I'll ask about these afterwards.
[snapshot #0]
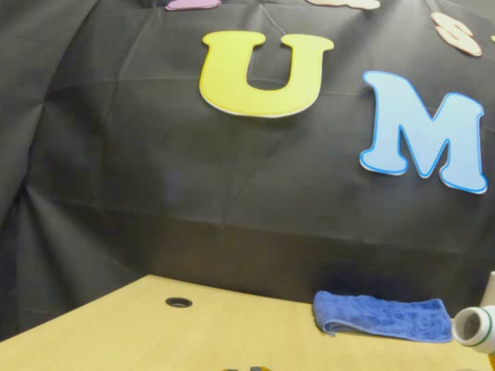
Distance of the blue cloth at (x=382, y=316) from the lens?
52.4 cm or so.
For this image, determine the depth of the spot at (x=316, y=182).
I'd say 68.3 cm.
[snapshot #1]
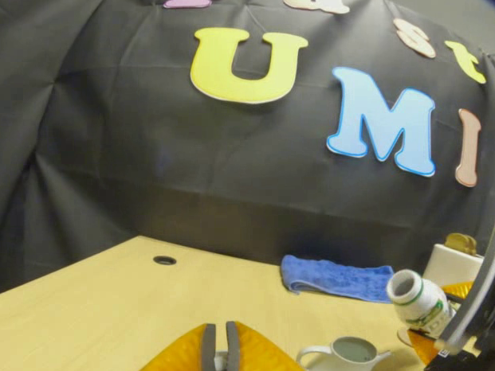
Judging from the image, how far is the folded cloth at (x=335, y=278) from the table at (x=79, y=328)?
It's about 57.1 cm.
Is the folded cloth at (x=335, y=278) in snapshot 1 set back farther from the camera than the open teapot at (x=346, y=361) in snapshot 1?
Yes
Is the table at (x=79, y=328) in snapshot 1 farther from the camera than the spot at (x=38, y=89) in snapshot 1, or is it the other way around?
Farther: the spot at (x=38, y=89) in snapshot 1
